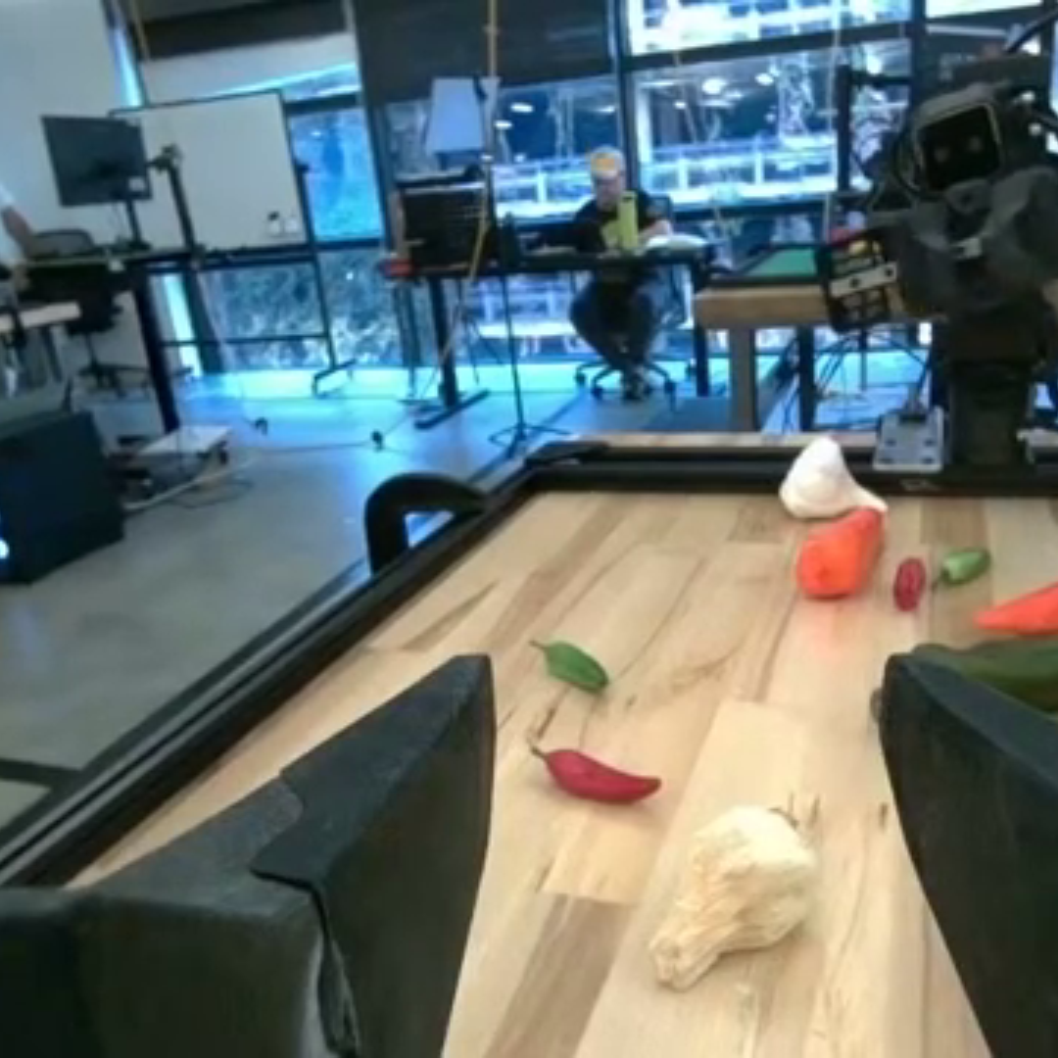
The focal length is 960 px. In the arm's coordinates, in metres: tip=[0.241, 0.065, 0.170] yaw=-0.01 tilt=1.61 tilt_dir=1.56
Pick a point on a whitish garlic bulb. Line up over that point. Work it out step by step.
Whitish garlic bulb: pixel (750, 880)
Spot straight below the gripper: below the image
Error right in the image ≈ 0.026 m
Error up in the image ≈ 0.158 m
Image right, in the arm's axes = (cos(yaw), sin(yaw)) = (cos(-0.01), sin(-0.01)) = (1.000, -0.010)
Image up, in the arm's axes = (-sin(yaw), cos(yaw)) = (0.010, 1.000)
Move = error right × image right + error up × image up = 0.026 × (1.000, -0.010) + 0.158 × (0.010, 1.000) = (0.028, 0.158) m
Goal = tip + move = (0.241, 0.065) + (0.028, 0.158) = (0.269, 0.223) m
Length of the move = √(0.028² + 0.158²) = 0.160 m
Lined up already (within 0.02 m)? 0.160 ≥ 0.02, so no
